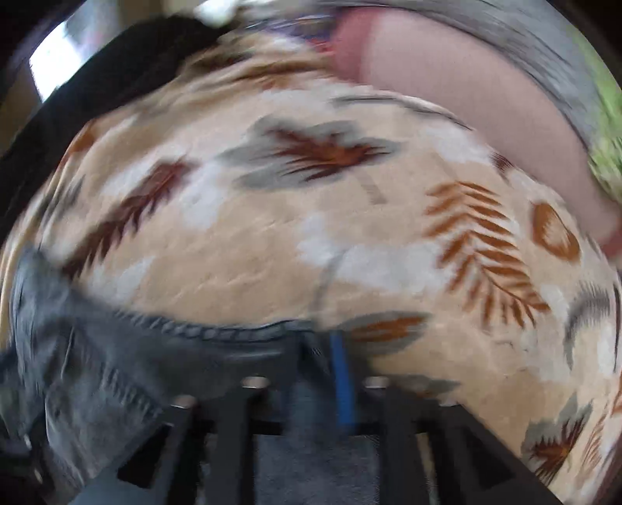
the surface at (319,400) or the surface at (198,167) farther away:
the surface at (198,167)
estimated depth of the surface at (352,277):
0.135 m
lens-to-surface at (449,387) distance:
0.112 m
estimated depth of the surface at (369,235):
0.147 m
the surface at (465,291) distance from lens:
0.135 m
